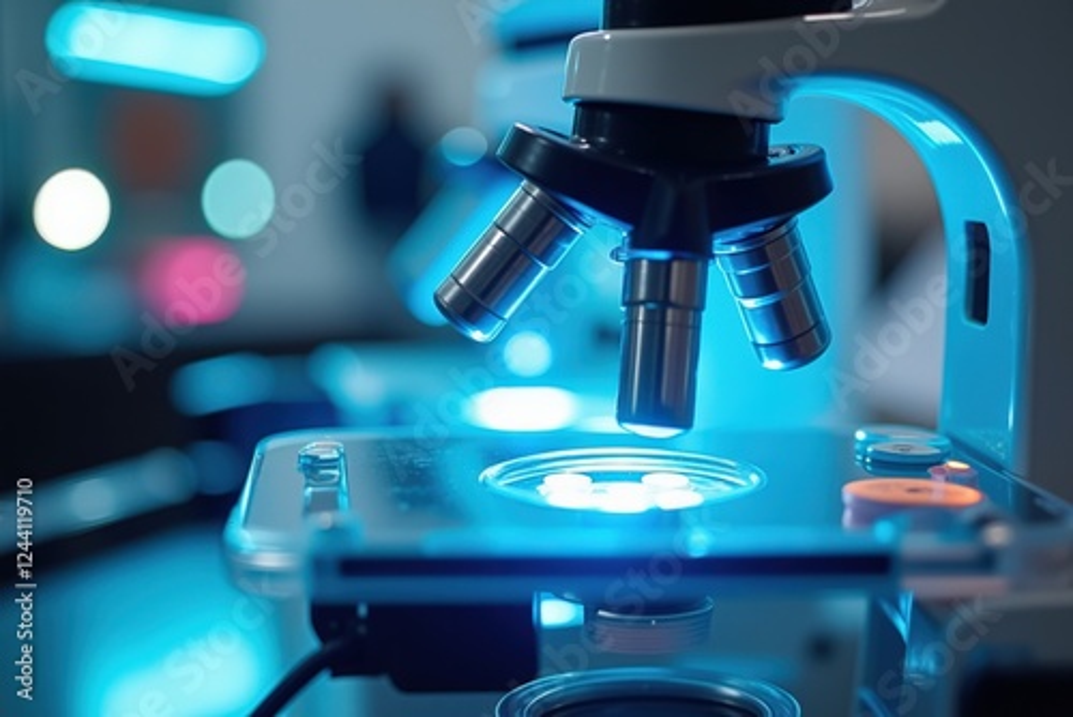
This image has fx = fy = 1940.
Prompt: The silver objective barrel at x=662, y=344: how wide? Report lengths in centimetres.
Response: 1.6 centimeters

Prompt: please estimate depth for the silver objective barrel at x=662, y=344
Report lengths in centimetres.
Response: 42.3 centimeters

